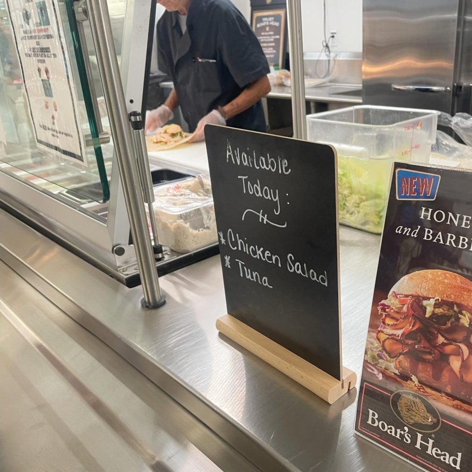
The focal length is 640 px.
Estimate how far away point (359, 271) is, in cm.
88.3
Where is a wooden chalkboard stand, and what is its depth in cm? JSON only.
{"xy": [286, 360], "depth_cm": 68.4}
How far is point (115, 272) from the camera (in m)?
0.89
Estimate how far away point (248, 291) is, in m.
0.72
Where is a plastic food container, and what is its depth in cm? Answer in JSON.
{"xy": [372, 155], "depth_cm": 95.9}
